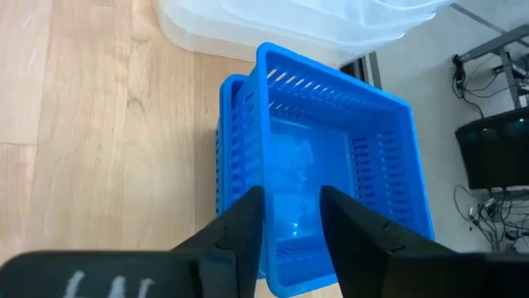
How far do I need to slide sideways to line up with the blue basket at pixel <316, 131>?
1.3 in to the right.
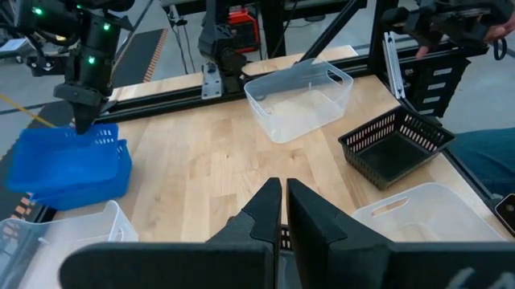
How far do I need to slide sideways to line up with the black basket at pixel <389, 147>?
8.9 in to the right.
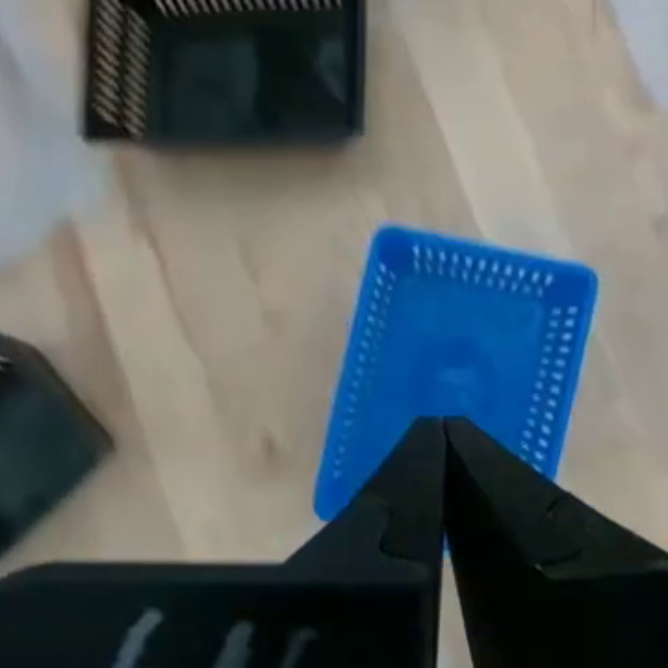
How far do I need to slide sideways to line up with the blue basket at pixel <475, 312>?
1.7 in to the right.
